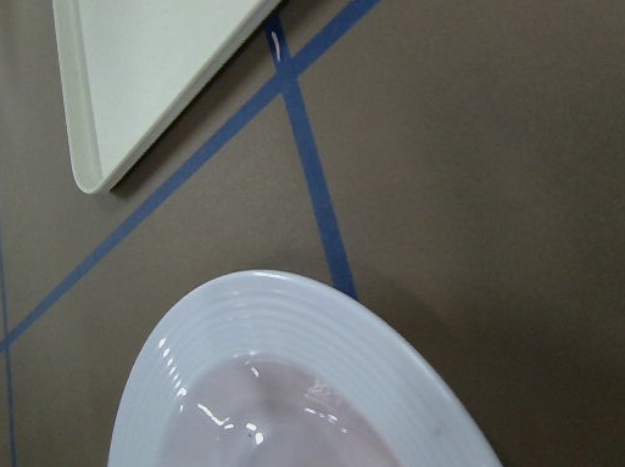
Operator: Along the viewing direction, how far away is pixel x=98, y=34, in centimeters? Digits only.
Robot: 39.7
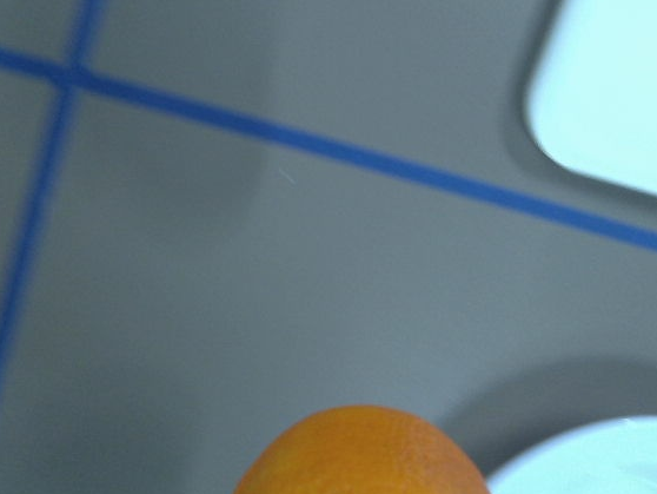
Operator: Along the viewing direction, how far away is pixel x=247, y=184, in centimeters? Digits only.
Robot: 27.4
